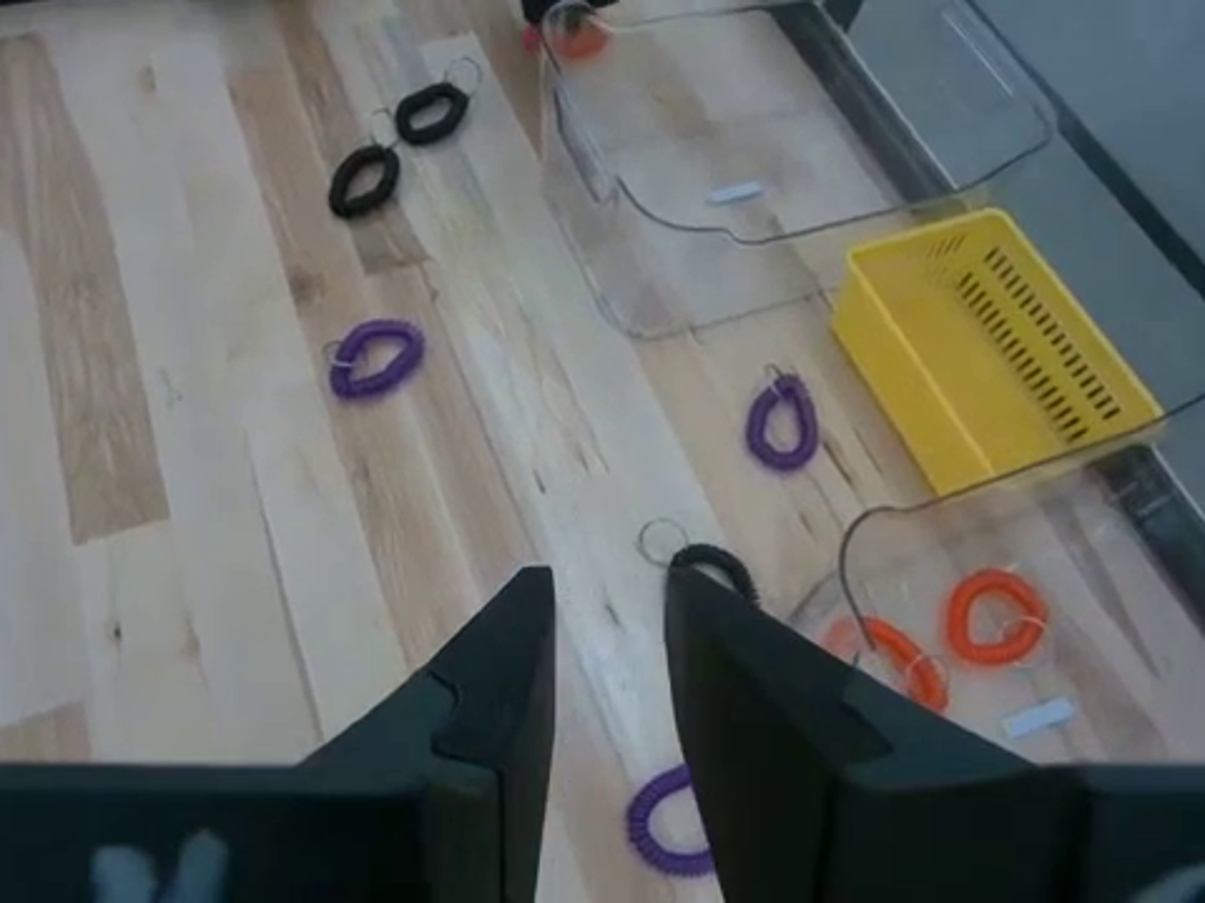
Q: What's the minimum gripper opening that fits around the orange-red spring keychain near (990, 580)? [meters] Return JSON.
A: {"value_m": 0.052}
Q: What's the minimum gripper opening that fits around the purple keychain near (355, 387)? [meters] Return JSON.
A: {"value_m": 0.048}
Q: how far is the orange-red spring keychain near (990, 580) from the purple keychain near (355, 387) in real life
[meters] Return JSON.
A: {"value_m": 0.347}
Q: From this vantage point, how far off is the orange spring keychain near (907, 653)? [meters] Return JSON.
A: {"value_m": 0.400}
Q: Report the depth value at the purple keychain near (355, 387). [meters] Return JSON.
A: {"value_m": 0.437}
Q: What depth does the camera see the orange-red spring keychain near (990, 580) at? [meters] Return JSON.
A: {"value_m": 0.420}
